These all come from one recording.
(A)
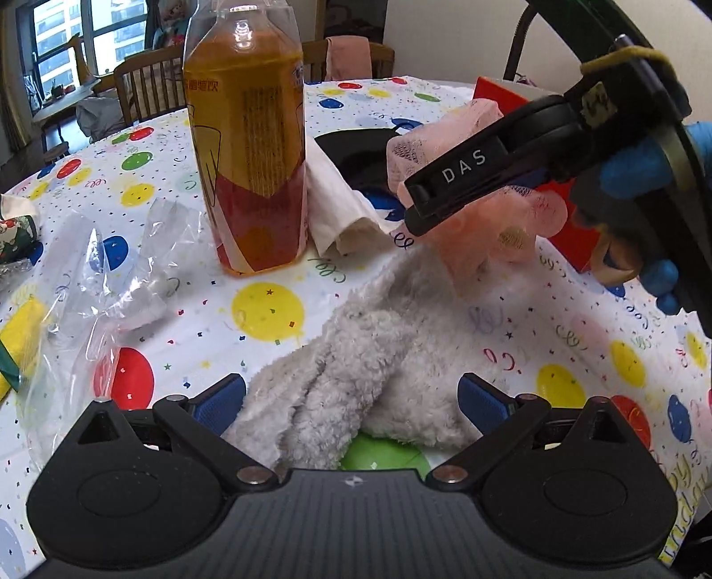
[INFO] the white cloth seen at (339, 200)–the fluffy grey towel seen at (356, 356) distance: 11 centimeters
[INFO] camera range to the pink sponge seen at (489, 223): 20 centimeters
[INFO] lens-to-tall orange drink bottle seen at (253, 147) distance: 15 centimeters
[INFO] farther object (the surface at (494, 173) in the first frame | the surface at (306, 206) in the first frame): the surface at (306, 206) in the first frame
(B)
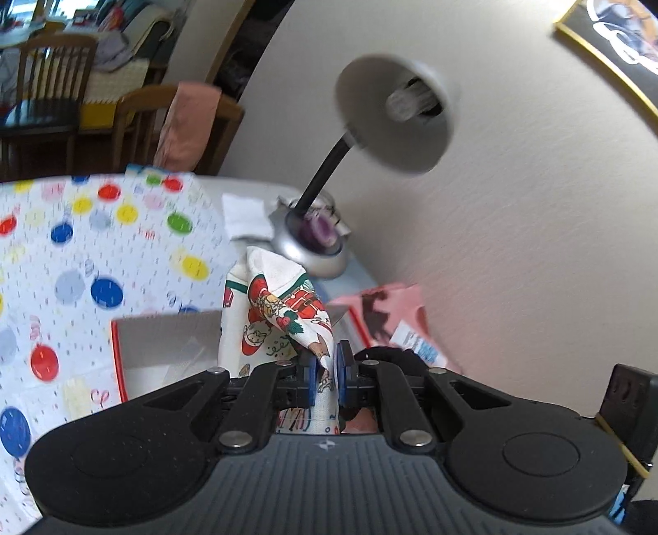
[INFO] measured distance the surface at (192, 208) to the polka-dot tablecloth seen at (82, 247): 22 centimeters
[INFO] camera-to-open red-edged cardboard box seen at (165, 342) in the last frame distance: 28 centimeters
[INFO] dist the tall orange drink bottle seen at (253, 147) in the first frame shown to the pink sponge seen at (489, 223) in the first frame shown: 15 centimeters
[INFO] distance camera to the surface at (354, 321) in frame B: 38 centimeters
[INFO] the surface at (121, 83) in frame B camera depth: 117 centimeters
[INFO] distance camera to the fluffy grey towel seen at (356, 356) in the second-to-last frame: 13 centimeters
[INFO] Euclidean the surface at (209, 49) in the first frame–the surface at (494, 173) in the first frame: 14 centimeters
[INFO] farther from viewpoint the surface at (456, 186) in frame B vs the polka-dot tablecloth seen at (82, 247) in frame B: the surface at (456, 186) in frame B
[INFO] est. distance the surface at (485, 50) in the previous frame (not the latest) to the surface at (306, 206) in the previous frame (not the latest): 92 centimeters
